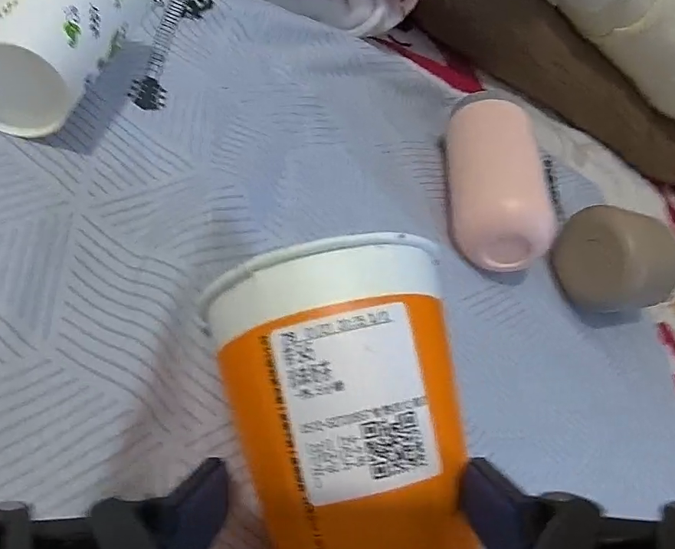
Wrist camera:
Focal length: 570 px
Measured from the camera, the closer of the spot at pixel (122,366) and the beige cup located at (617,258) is the spot at pixel (122,366).
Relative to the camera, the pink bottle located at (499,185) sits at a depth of 31.0 cm.
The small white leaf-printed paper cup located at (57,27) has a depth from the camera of 17.8 cm.
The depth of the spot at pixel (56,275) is 18.8 cm.
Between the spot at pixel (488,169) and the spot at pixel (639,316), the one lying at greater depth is the spot at pixel (639,316).
